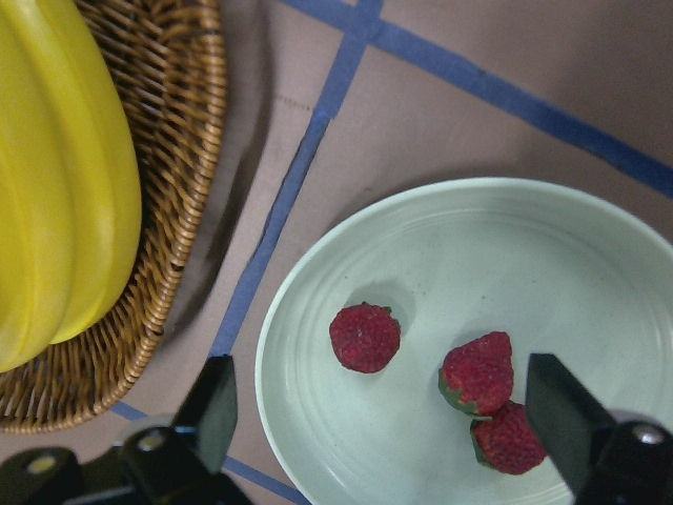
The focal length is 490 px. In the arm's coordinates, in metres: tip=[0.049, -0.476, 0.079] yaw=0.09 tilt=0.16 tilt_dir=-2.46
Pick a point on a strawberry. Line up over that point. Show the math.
Strawberry: pixel (365, 331)
Going straight down, the gripper lands at: (392, 294)
Gap right in the image ~ -0.010 m
Gap up in the image ~ -0.009 m
Image right, in the arm's axes = (cos(yaw), sin(yaw)) = (cos(0.09), sin(0.09)) = (0.996, 0.090)
Image up, in the arm's axes = (-sin(yaw), cos(yaw)) = (-0.090, 0.996)
Move = gap right * image right + gap up * image up = -0.010 * (0.996, 0.090) + (-0.009) * (-0.090, 0.996) = (-0.009, -0.010) m
New position = tip + move = (0.049, -0.476) + (-0.009, -0.010) = (0.040, -0.486) m
Distance to move = sqrt((-0.009)**2 + (-0.010)**2) = 0.013 m
Lined up before moving (within 0.02 m)? 0.013 < 0.02, so yes
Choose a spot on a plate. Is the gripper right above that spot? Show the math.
Plate: pixel (541, 262)
Going straight down, the gripper lands at: (392, 294)
Gap right in the image ~ 0.061 m
Gap up in the image ~ 0.018 m
Image right, in the arm's axes = (cos(yaw), sin(yaw)) = (cos(0.09), sin(0.09)) = (0.996, 0.090)
Image up, in the arm's axes = (-sin(yaw), cos(yaw)) = (-0.090, 0.996)
Move = gap right * image right + gap up * image up = 0.061 * (0.996, 0.090) + 0.018 * (-0.090, 0.996) = (0.059, 0.023) m
New position = tip + move = (0.049, -0.476) + (0.059, 0.023) = (0.108, -0.453) m
Distance to move = sqrt(0.059**2 + 0.023**2) = 0.063 m
Lined up (within 0.02 m)? 0.063 >= 0.02, so no
